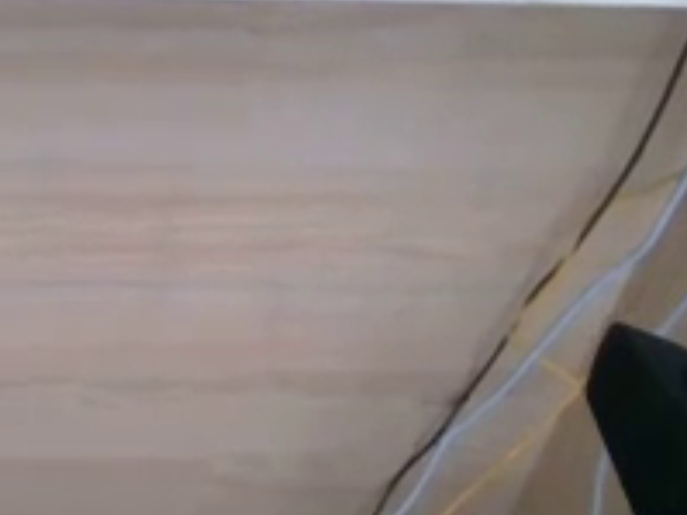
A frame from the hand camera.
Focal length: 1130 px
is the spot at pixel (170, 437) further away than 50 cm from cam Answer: yes
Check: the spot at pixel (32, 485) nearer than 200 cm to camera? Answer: yes
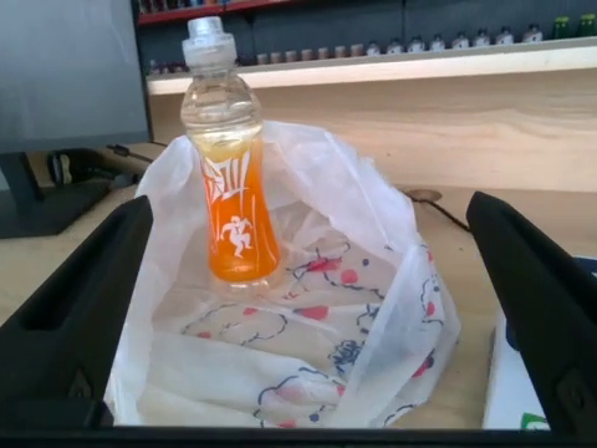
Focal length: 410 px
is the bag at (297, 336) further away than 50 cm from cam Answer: no
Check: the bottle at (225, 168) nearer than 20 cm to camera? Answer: no
